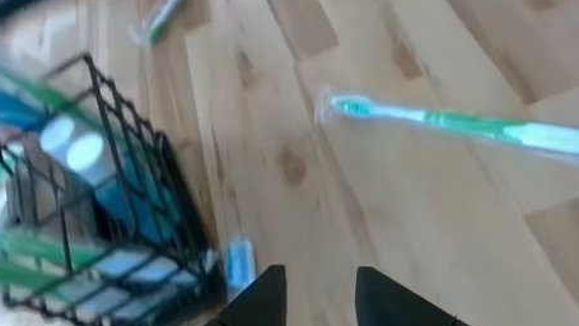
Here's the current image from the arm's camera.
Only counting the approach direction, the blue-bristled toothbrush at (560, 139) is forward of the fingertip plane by 149 millimeters.
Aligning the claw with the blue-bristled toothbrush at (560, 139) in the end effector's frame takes 155 millimeters to the right and 18 millimeters up.
